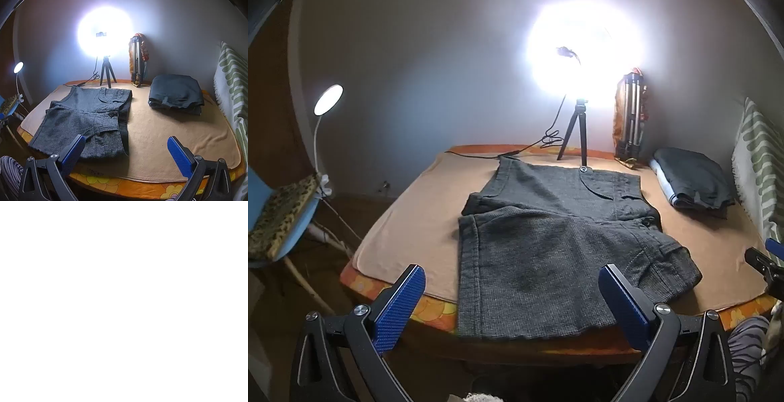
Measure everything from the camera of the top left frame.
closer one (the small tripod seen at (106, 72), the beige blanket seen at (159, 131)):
the beige blanket
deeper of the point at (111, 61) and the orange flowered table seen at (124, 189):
the point at (111, 61)
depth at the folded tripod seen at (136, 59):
0.540 meters
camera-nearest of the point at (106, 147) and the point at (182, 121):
the point at (106, 147)
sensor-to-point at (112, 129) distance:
0.260 meters
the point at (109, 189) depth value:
0.160 meters
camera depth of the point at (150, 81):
0.636 meters
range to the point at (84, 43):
0.593 meters
